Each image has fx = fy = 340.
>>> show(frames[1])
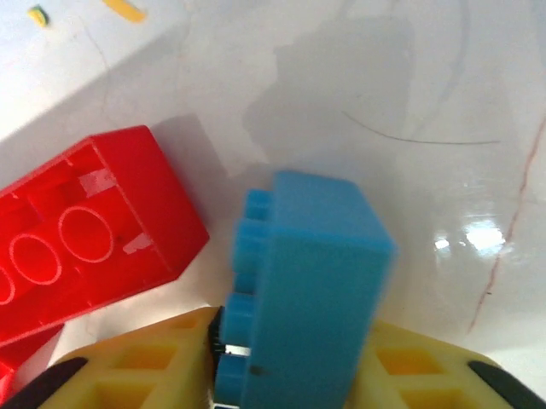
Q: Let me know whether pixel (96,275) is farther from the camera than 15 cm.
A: Nope
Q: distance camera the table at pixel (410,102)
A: Approx. 7.0 cm
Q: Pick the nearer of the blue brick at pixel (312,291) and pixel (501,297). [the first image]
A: The blue brick at pixel (312,291)
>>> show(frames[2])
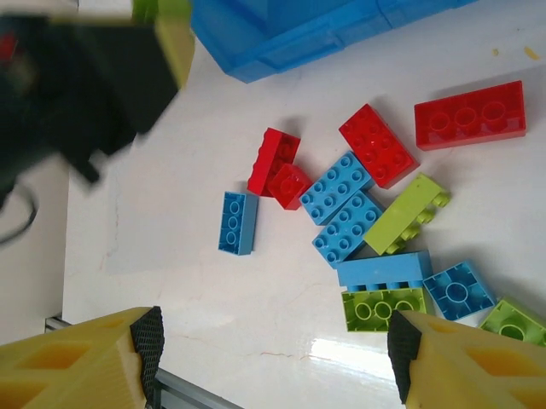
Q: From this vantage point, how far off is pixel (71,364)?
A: Approx. 6.3 cm
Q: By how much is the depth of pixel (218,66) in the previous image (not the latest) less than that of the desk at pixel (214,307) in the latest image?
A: 31.9 cm
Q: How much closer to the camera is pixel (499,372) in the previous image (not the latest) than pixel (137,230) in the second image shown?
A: 44.2 cm
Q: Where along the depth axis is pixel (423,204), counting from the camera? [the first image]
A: Approx. 7.6 cm
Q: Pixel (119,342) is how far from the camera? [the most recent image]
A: Approx. 7.0 cm
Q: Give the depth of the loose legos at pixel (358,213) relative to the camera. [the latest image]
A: Approx. 26.9 cm
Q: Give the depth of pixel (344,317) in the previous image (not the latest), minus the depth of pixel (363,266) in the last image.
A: -19.8 cm
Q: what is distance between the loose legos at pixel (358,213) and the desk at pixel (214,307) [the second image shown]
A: Approx. 21.7 cm
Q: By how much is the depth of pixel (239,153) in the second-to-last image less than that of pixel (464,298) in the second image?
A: 13.9 cm
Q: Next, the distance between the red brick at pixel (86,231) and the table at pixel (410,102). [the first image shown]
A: Approx. 7.3 cm
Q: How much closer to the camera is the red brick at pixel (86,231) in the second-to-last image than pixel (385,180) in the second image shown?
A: 18.8 cm
